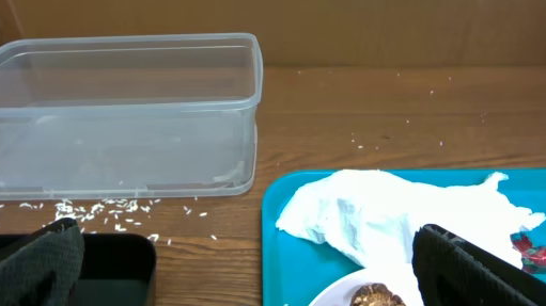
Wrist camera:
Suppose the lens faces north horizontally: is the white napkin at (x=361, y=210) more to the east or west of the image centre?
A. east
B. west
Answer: A. east
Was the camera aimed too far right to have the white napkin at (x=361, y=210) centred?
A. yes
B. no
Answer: B. no
